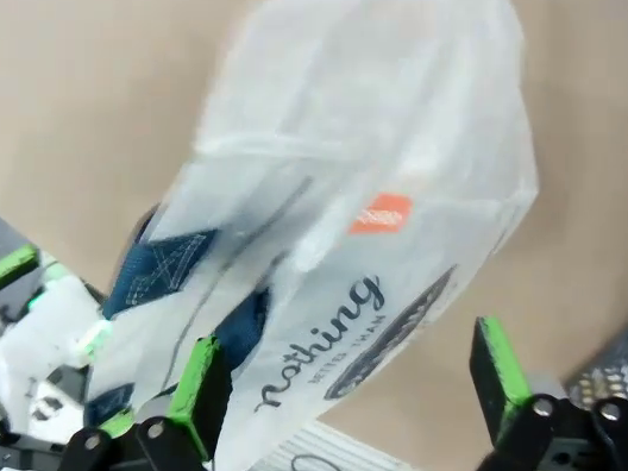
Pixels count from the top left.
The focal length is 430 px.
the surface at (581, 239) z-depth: 32.6 cm
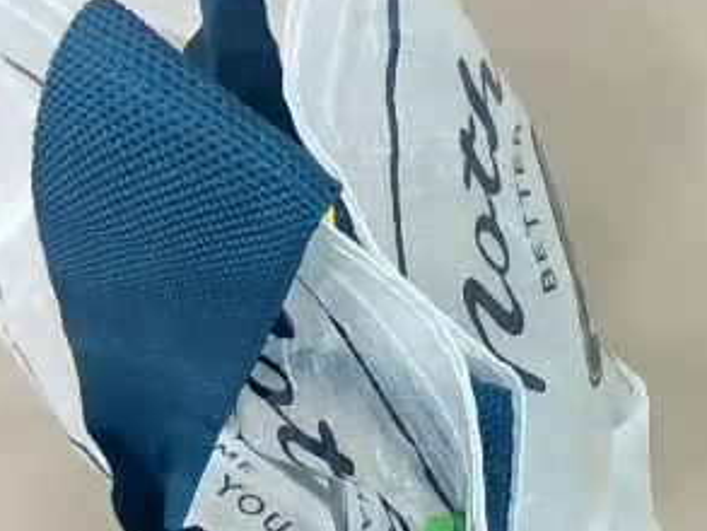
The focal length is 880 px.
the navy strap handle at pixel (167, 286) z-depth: 11.9 cm
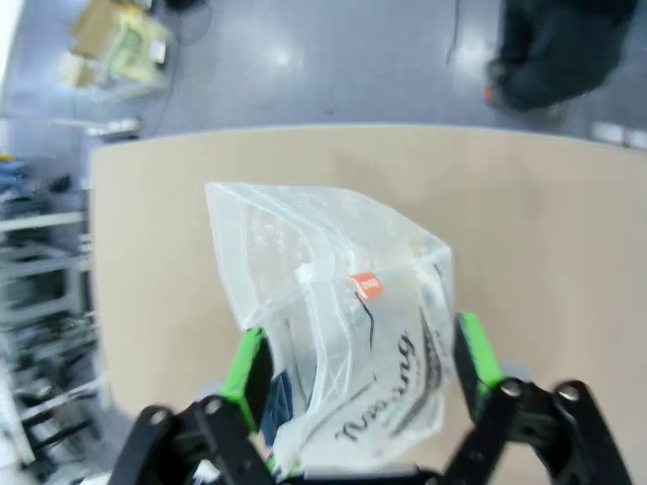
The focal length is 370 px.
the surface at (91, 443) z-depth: 263.4 cm
